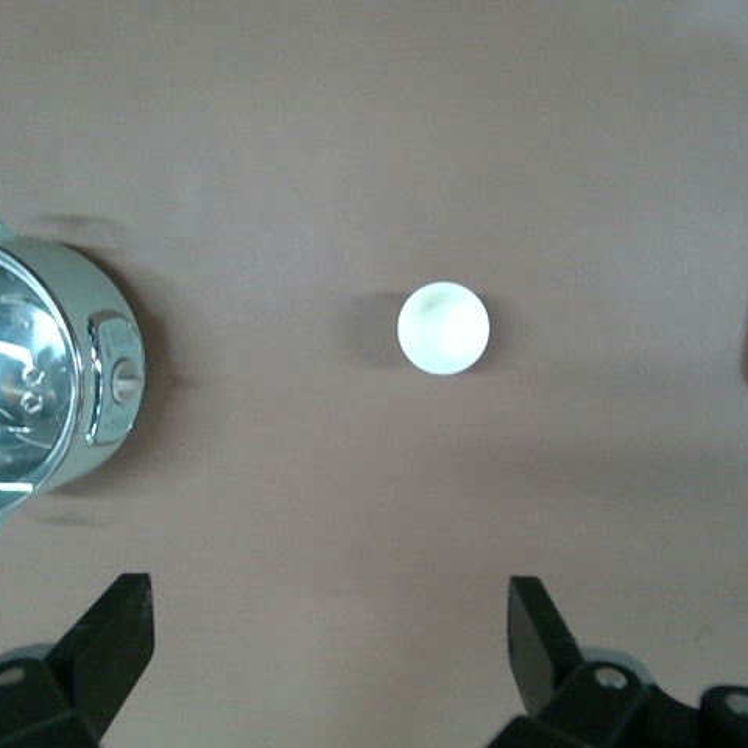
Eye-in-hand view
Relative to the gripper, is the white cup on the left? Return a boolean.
False
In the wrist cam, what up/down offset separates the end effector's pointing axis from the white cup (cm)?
Up: 7.6 cm.
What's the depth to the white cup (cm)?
About 53.2 cm.
